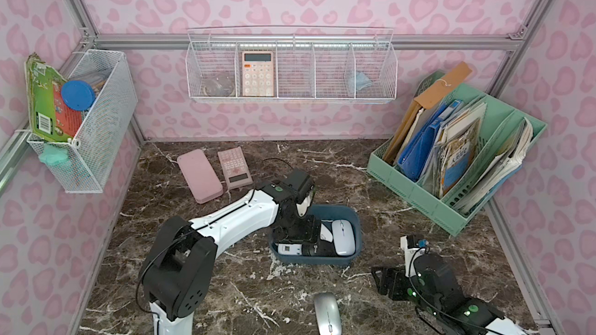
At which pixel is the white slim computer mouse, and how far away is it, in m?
(344, 241), 0.952 m
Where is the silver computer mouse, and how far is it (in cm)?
(326, 309), 86.6 cm
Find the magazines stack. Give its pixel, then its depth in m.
(457, 142), 0.914 m
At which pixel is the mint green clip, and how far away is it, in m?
(56, 155), 0.644 m
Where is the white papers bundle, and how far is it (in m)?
(508, 165), 0.823 m
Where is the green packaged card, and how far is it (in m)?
(50, 118), 0.705 m
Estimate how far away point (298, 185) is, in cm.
74.6
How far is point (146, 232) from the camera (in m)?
1.00
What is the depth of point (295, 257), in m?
0.91
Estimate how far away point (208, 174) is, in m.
1.11
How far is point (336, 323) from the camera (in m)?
0.83
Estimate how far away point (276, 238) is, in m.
0.83
